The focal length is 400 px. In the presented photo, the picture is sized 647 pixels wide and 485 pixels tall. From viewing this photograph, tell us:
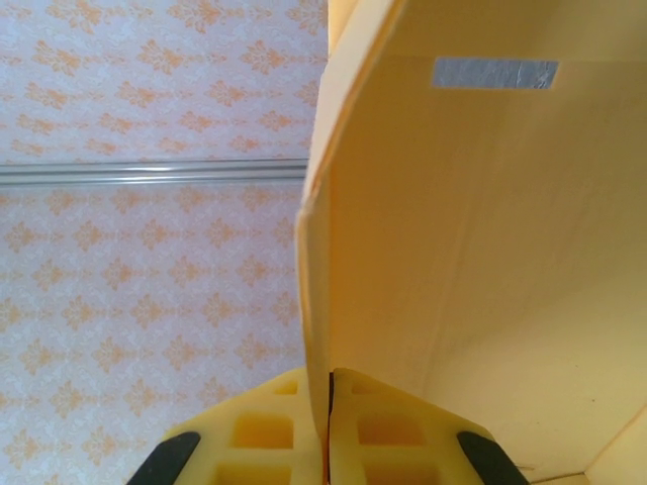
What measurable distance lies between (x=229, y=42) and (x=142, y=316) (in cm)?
48.0

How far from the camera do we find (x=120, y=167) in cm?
73.3

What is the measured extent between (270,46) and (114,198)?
46.1cm

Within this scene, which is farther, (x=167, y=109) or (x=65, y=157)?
(x=65, y=157)

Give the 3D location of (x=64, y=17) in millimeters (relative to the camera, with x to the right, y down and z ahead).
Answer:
(-278, -234, 414)

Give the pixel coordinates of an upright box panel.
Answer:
(485, 254)

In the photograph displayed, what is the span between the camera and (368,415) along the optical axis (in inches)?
2.72

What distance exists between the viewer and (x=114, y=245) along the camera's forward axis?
0.720 m

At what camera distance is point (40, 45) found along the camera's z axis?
0.450 metres

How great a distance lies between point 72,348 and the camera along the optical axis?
66.8 cm

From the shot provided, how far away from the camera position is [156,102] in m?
0.562

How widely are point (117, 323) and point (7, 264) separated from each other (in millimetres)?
232

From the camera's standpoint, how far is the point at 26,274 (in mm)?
698

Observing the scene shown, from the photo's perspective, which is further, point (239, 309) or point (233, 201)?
point (233, 201)

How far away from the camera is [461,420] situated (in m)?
0.066

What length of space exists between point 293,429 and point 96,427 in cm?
73.2

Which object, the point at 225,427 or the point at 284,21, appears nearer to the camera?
the point at 225,427

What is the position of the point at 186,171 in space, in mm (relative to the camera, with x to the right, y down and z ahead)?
(-266, -128, 743)
